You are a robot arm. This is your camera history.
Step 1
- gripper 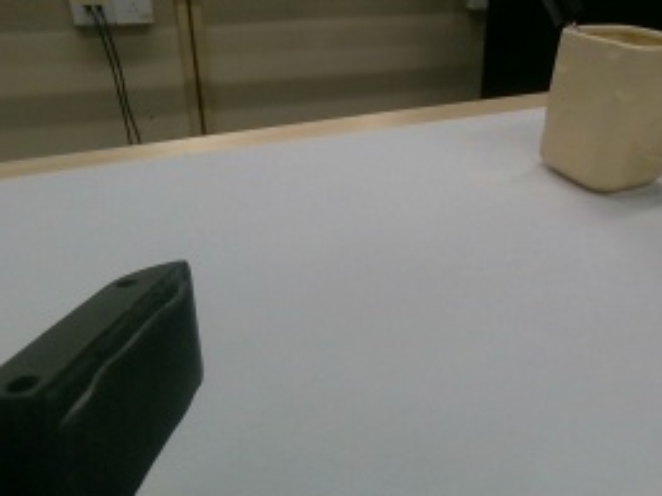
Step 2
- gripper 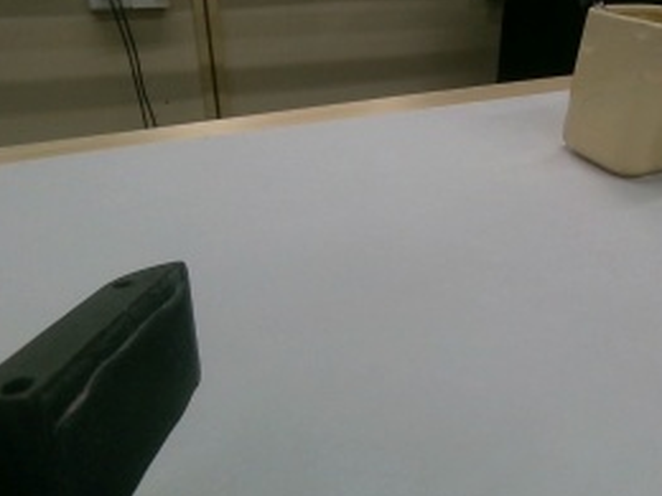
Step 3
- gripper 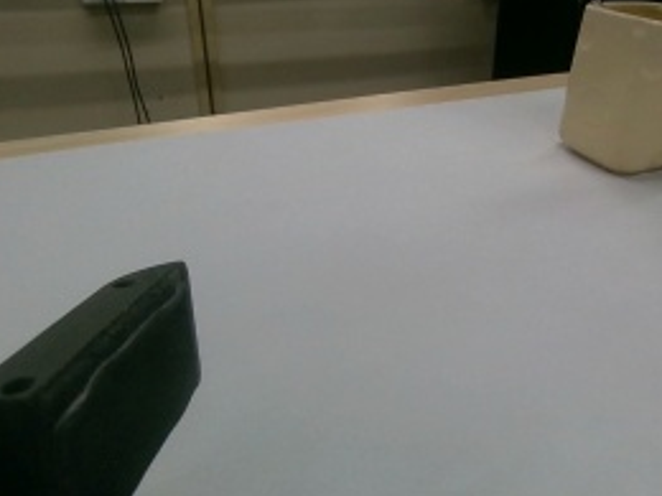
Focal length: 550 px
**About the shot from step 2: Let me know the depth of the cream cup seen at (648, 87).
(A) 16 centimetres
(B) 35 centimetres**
B

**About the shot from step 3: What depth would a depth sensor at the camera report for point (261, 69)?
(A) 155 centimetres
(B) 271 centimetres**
A

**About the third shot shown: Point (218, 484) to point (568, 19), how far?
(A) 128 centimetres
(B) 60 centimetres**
A

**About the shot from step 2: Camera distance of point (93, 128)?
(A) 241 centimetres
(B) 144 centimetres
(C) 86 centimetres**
B

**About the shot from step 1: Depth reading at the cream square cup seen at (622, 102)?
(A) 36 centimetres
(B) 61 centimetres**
A

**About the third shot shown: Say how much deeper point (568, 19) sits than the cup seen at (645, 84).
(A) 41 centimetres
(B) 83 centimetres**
B

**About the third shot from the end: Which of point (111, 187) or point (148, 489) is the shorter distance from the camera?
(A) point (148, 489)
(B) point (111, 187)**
A

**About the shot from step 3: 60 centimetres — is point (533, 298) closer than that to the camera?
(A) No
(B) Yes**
B

